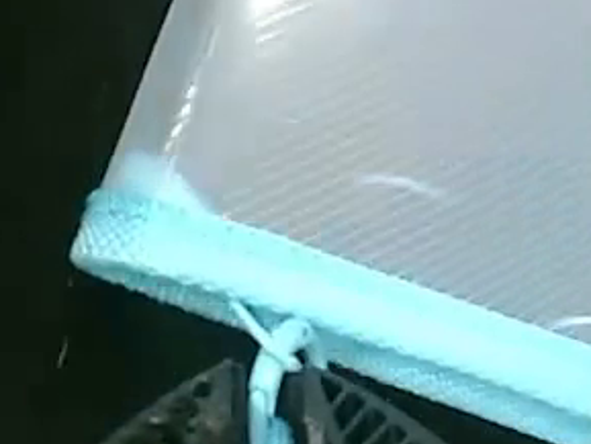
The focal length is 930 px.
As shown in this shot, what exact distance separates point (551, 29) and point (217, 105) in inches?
2.74

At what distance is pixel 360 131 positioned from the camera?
18.5 centimetres

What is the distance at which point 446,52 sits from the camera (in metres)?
0.188

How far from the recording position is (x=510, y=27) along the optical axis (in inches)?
7.44

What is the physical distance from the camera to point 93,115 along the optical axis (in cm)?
17.5

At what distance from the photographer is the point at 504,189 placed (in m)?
0.186

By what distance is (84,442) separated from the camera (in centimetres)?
17.2

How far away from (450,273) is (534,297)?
0.060 feet

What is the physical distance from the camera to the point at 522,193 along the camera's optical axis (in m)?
0.186

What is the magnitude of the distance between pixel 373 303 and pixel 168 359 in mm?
45

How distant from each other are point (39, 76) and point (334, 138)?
5.6cm

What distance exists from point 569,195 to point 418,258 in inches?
1.36

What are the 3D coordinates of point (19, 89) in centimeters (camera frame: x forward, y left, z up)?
(17.3, 5.0, 2.4)

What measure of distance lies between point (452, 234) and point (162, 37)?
0.068 meters

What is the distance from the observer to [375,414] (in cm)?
11.8

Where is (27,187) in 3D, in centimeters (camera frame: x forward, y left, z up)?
(17.2, 4.9, 0.6)

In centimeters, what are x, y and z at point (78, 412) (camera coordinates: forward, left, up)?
(17.2, 4.0, -3.5)

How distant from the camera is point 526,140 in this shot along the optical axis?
187 millimetres
